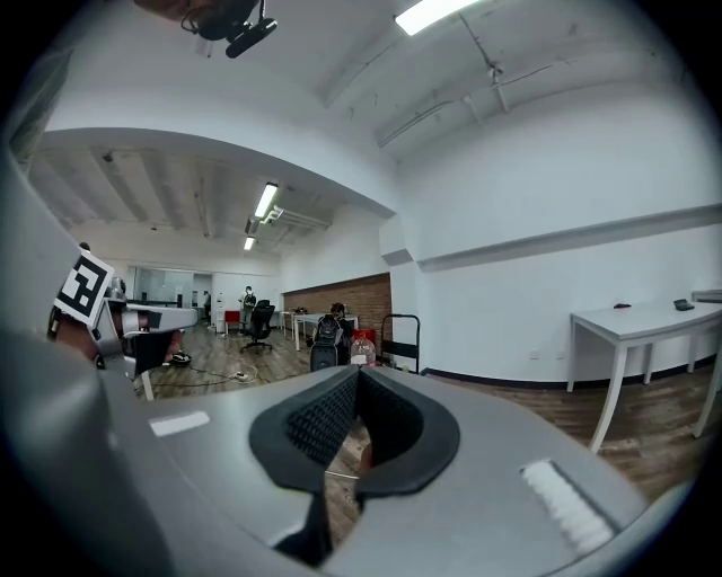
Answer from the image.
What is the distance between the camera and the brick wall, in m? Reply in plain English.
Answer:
About 6.48 m.
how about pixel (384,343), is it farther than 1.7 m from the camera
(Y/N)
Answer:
Y
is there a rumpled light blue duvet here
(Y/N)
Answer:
N
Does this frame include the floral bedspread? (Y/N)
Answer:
N
